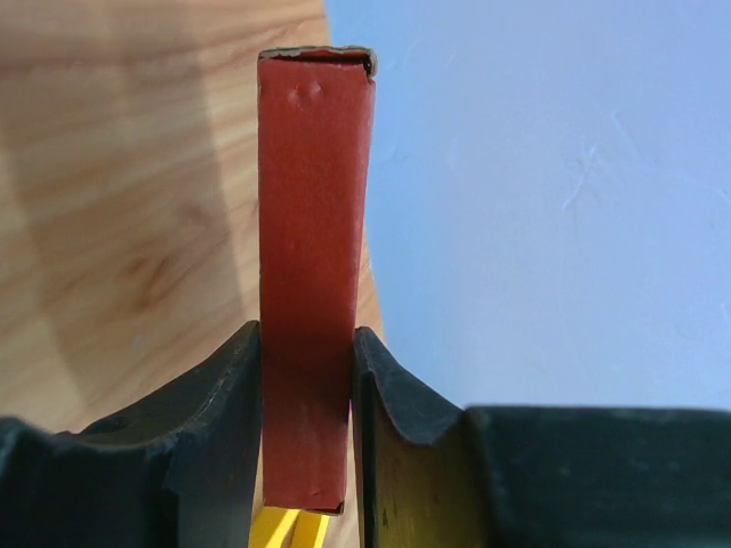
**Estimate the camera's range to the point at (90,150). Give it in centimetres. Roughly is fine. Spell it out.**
sixteen centimetres

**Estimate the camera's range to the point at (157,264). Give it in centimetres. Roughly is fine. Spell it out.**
nineteen centimetres

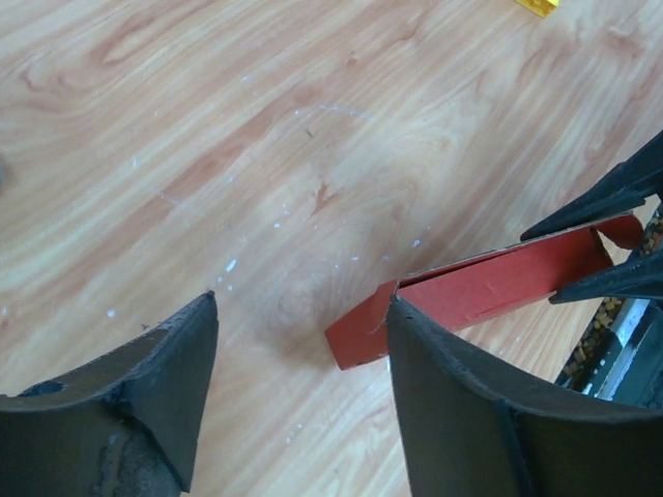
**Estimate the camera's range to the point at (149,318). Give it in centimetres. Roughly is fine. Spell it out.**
twenty-four centimetres

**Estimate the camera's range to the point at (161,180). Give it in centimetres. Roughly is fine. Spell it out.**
twenty-six centimetres

